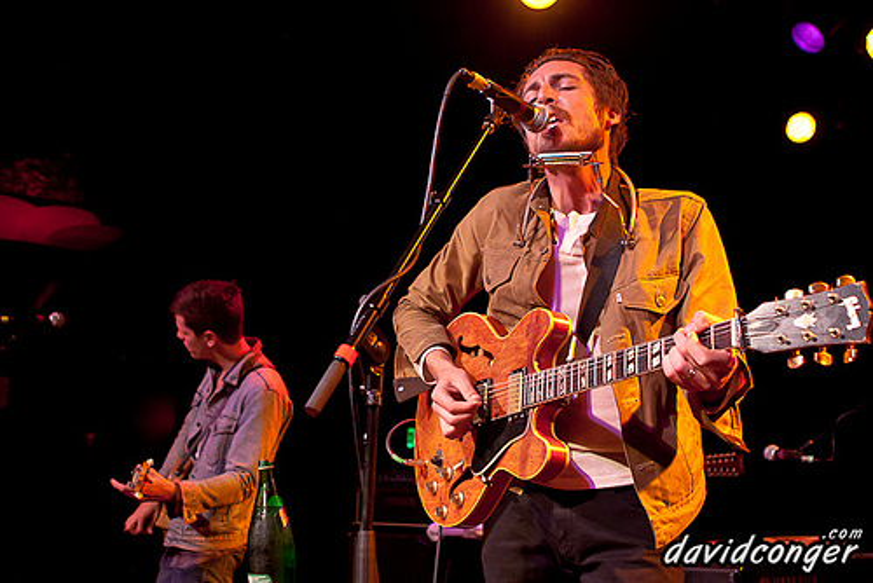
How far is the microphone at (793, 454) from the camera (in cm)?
494.9
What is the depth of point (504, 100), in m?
2.371
